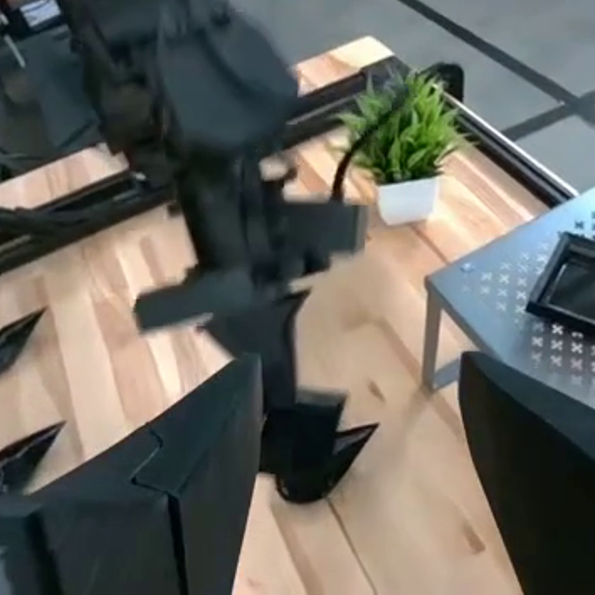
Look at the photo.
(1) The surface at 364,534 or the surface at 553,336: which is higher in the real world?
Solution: The surface at 553,336
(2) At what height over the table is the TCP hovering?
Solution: 13.9 inches
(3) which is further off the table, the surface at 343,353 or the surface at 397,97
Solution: The surface at 397,97
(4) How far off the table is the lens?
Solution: 17.7 inches
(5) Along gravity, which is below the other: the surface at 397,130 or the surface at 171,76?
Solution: The surface at 397,130
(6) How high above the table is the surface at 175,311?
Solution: 9.6 inches
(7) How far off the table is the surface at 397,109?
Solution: 5.6 inches
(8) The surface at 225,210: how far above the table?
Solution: 9.6 inches
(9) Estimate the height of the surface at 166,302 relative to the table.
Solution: 9.7 inches
